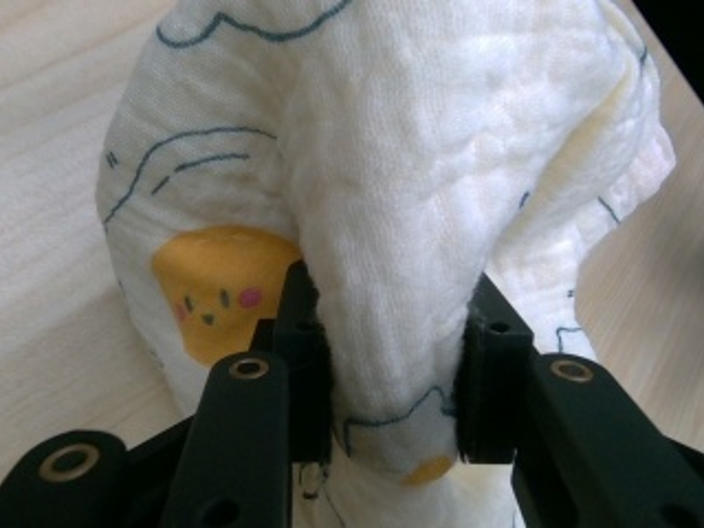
Q1. distance from camera to the cloth at (x=390, y=199) (inches)?
A1. 2.8 in.

Q2. Check whether the point at (x=379, y=58) lies at a greater depth than the point at (x=643, y=339). Yes or no?
A2. No.

Q3. Which is closer to the camera if you compare the point at (x=639, y=326) and the point at (x=240, y=416)?
A3. The point at (x=240, y=416).

Q4. How far would I have to move to get from the point at (x=436, y=348) to the cloth at (x=390, y=199) in a straight line (inches)?
A4. 1.0 in.

Q5. Guess how far the point at (x=419, y=375) is from the lens. Use inches.
A5. 3.0 in.

Q6. Find the real distance, not the image one, between the point at (x=240, y=416) and the point at (x=639, y=326). Use inches.
A6. 9.5 in.

Q7. what depth is the point at (x=364, y=471) at
Use inches.
A7. 3.3 in.

